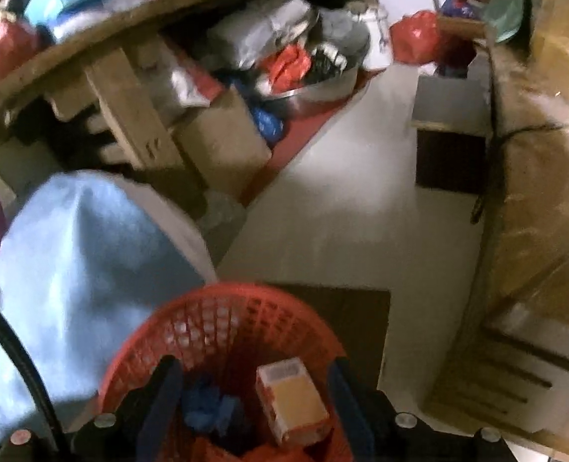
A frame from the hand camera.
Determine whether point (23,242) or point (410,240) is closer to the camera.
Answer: Point (23,242).
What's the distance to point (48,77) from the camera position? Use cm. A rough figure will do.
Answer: 38cm.
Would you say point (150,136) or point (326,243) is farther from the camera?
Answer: Point (326,243).
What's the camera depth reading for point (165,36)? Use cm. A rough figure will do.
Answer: 63cm.
